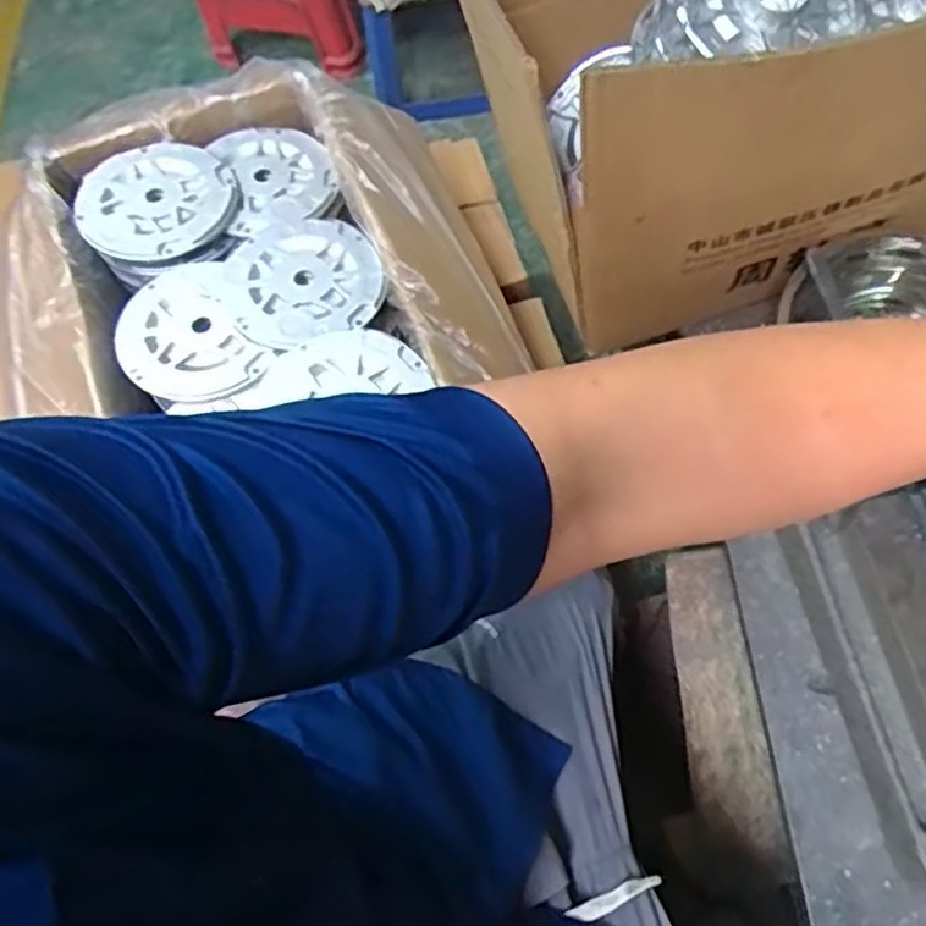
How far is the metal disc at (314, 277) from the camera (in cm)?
69.6
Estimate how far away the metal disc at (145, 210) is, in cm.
73.2
